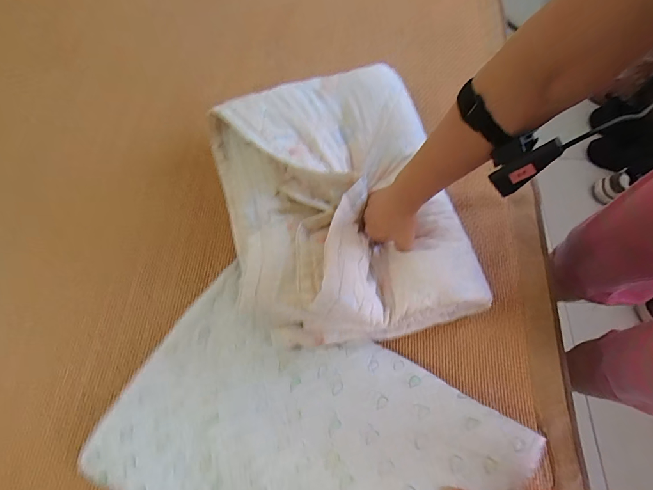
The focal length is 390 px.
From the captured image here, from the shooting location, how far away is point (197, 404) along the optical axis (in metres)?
0.511

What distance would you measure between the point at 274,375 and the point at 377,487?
205mm

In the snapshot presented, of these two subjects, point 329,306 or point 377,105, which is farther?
point 377,105

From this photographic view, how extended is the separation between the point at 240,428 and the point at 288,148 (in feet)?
1.272

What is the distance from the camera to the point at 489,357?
564 millimetres

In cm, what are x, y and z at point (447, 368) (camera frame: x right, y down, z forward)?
(18.0, 18.4, 56.0)

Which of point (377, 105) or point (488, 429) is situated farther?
point (377, 105)

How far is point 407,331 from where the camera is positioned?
565 millimetres

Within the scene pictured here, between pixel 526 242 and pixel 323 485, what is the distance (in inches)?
18.71

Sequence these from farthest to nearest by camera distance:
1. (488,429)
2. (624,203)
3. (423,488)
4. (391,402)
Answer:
(624,203) → (391,402) → (488,429) → (423,488)

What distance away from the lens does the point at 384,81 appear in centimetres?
64.5

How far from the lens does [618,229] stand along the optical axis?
1.818ft

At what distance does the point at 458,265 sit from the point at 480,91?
0.250 metres

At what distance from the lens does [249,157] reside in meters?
0.646

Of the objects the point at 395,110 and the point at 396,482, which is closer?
the point at 396,482

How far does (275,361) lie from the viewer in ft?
1.776

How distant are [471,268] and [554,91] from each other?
27.0 cm

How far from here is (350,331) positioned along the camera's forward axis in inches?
21.18

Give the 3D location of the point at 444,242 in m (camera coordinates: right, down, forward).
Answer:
(0.173, -0.003, 0.552)

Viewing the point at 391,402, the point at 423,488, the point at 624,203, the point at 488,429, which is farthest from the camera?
the point at 624,203

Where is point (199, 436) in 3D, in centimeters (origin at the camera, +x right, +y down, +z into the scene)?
(-15.4, 23.3, 48.5)

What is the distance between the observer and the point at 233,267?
610mm

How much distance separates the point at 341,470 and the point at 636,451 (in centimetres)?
100.6
